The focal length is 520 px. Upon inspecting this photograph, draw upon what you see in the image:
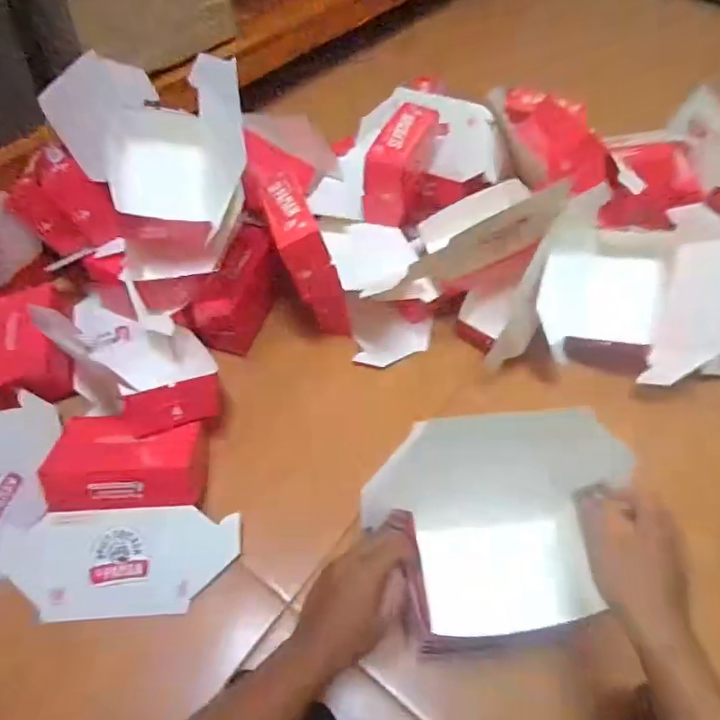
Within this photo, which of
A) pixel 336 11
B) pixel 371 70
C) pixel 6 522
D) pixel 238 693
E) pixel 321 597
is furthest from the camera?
pixel 371 70

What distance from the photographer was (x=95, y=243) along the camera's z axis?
84.2 cm

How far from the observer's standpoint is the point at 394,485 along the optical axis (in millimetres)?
529

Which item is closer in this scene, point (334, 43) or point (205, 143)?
point (205, 143)

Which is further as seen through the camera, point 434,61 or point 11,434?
point 434,61

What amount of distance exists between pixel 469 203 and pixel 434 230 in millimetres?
69

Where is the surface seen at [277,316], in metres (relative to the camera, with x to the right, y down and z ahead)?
(-0.137, -0.073, 0.867)

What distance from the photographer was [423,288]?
0.827 metres

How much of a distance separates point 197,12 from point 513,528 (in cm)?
118.5

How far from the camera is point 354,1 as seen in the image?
1620mm

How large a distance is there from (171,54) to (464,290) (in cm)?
82.8

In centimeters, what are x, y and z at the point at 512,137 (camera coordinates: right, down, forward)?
(25.5, -37.2, 87.4)

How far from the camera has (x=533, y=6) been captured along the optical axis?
197.7 centimetres

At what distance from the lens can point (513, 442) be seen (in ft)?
1.871

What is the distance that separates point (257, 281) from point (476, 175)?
42.6 cm

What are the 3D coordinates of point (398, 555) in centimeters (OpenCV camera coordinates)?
(3.7, 19.0, 50.2)

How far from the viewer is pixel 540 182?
0.850m

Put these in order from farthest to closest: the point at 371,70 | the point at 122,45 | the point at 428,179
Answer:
the point at 371,70
the point at 122,45
the point at 428,179

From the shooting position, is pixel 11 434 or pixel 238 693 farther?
pixel 11 434

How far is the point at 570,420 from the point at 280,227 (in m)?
0.440

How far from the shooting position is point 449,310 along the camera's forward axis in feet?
2.796

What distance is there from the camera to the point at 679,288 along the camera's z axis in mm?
751

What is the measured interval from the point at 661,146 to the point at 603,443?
0.752 meters
